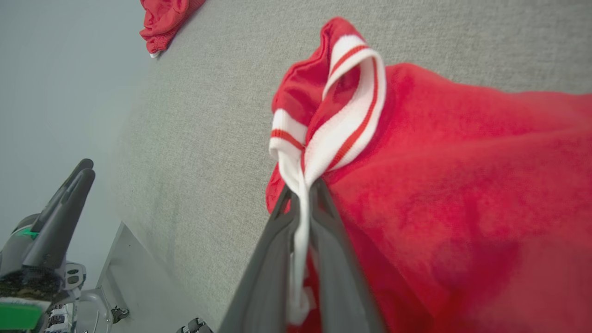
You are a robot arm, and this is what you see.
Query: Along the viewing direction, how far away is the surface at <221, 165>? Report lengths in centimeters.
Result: 22.0 cm
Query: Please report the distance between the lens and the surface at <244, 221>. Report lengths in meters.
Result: 0.189 m
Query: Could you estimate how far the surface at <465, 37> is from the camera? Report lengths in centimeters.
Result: 13.0 cm
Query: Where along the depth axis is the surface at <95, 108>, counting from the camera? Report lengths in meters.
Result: 0.785 m
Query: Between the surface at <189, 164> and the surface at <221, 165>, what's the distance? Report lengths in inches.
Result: 2.3 in
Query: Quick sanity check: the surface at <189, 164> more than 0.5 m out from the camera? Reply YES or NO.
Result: NO
